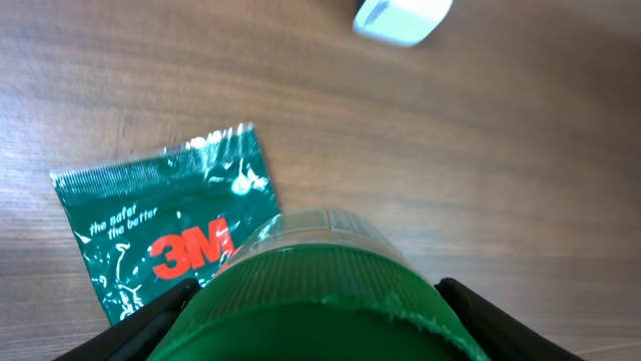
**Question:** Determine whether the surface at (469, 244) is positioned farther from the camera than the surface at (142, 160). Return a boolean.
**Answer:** True

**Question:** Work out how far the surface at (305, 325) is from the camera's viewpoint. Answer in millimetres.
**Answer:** 60

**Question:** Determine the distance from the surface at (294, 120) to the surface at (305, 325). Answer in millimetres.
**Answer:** 258

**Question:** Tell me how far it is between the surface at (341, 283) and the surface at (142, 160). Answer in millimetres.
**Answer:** 232

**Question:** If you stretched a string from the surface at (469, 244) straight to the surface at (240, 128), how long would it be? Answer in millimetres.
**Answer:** 279

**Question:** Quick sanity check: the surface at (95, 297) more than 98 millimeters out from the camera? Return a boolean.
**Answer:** True

